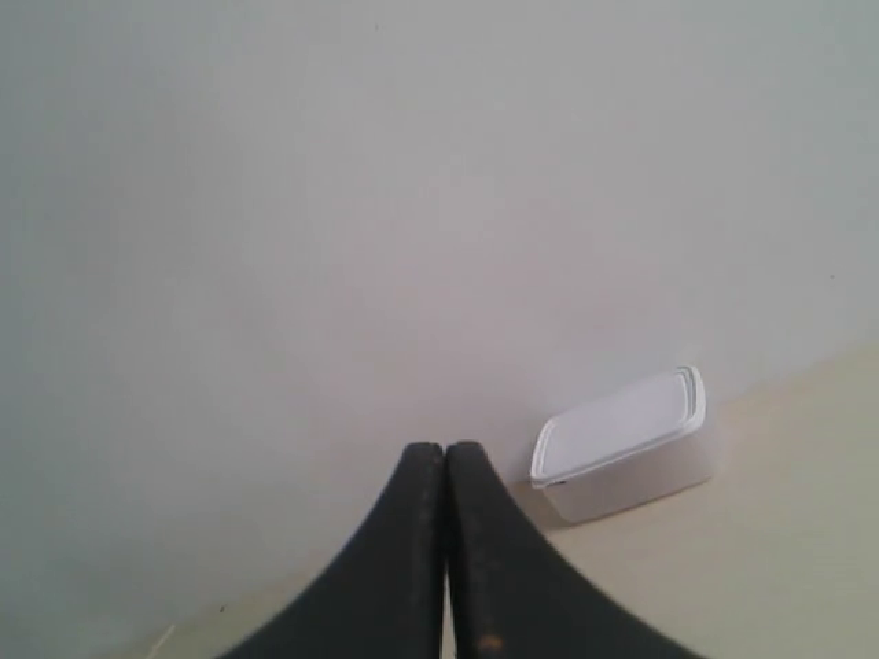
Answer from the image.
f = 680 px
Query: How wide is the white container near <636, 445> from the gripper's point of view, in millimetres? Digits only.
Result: 179
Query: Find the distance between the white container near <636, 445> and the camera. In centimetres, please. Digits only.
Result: 63.9
